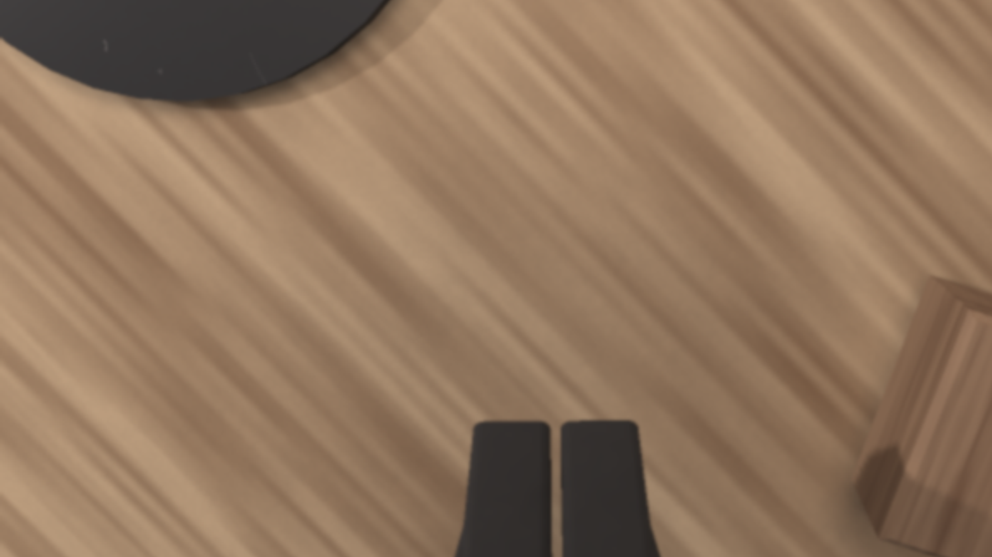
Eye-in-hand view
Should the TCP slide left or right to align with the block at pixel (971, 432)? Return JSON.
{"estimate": "right"}
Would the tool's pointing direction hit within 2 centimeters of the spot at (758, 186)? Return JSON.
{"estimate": false}
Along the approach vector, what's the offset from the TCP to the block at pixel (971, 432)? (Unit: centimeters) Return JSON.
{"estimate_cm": 0.7}
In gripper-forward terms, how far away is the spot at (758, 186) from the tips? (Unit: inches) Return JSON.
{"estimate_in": 1.4}
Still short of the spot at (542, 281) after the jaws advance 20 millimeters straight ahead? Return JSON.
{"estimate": true}
